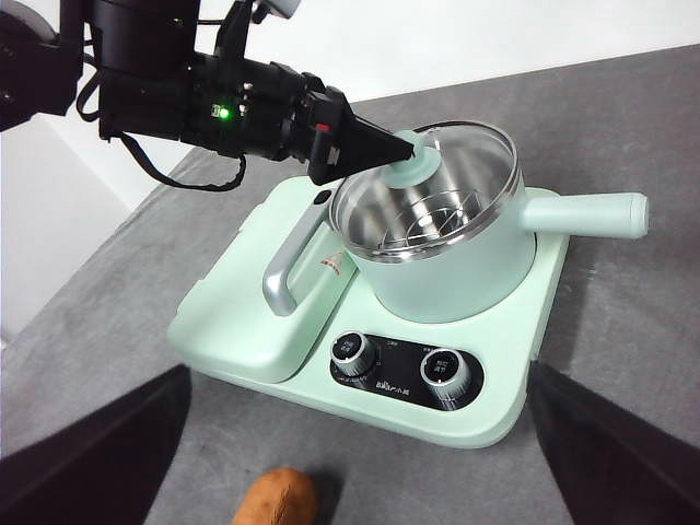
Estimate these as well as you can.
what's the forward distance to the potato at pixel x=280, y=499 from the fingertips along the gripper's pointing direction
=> 17.6 cm
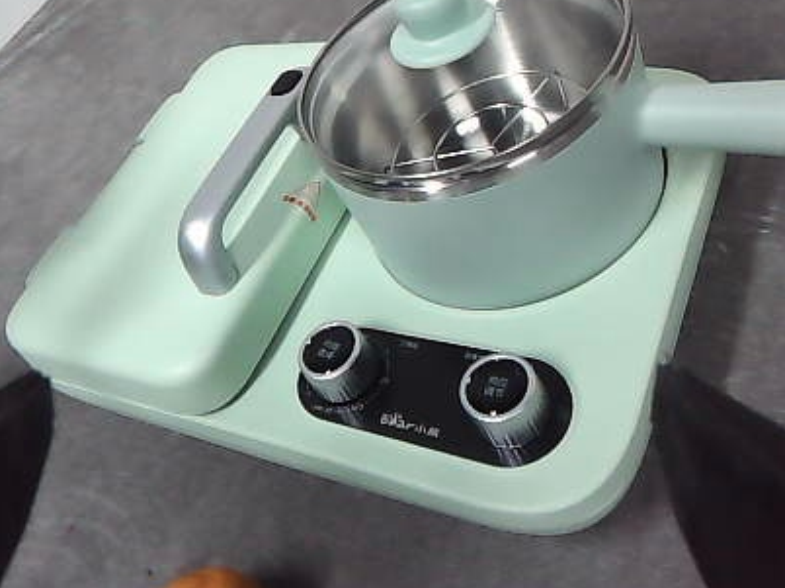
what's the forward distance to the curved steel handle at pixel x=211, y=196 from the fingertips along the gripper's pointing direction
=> 31.1 cm
